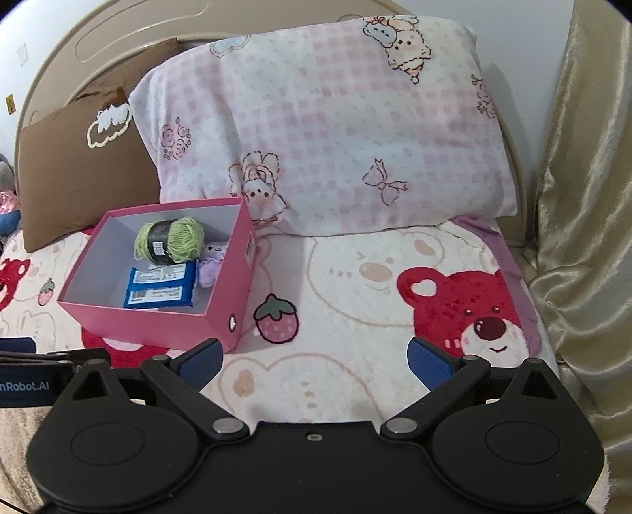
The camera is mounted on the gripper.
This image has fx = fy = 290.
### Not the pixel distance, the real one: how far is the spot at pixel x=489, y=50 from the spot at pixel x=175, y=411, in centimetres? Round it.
The distance is about 77 cm.

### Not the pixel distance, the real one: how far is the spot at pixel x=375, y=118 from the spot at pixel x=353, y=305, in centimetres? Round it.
The distance is about 29 cm.

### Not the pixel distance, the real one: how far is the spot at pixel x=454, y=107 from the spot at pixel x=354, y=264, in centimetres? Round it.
The distance is about 32 cm.

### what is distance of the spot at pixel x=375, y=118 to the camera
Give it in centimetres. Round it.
41 cm.

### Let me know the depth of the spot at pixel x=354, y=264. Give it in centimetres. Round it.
Depth: 46 cm.

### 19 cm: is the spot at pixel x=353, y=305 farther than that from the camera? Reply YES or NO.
YES

